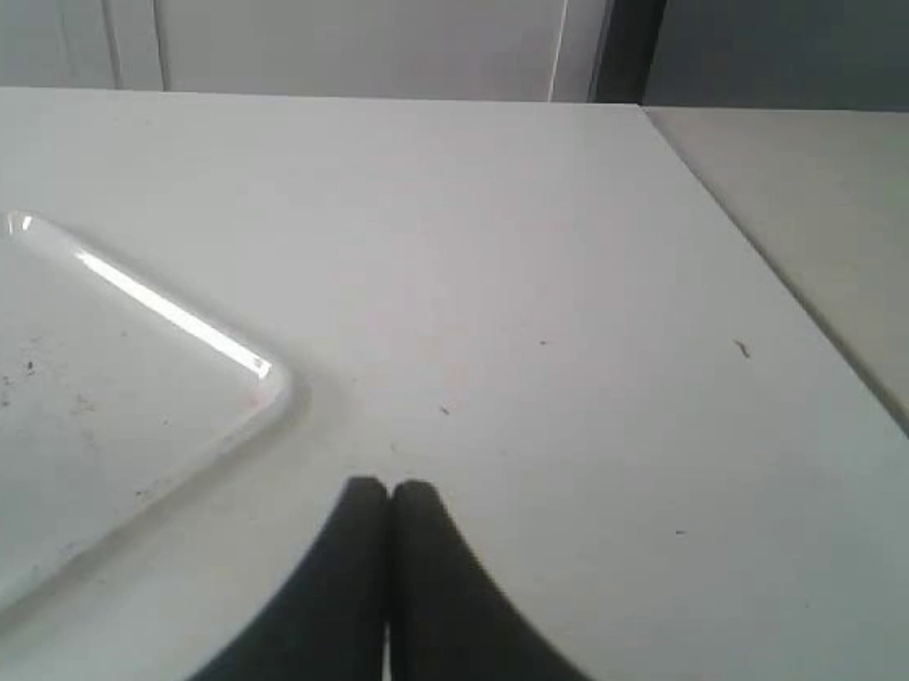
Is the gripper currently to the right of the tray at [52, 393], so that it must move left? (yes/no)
Yes
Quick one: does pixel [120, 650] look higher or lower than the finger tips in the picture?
Lower
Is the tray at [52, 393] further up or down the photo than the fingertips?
Up
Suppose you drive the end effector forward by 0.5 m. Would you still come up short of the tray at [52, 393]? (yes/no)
No
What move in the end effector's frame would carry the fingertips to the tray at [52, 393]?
0.151 m to the left, then 0.085 m down, then 0.235 m forward
